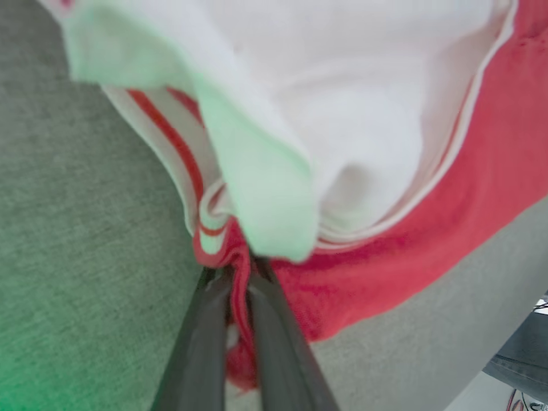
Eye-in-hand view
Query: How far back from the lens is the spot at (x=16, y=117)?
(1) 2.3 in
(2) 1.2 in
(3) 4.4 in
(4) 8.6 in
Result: 1
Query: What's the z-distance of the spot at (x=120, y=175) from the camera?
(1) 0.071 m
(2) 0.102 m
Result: 1
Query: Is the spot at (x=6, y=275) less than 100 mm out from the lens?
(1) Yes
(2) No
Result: 1
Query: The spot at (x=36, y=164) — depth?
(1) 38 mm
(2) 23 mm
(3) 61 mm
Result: 3
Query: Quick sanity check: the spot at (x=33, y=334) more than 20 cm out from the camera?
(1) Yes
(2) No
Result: 2
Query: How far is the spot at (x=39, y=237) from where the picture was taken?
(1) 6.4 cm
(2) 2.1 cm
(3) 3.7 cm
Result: 1
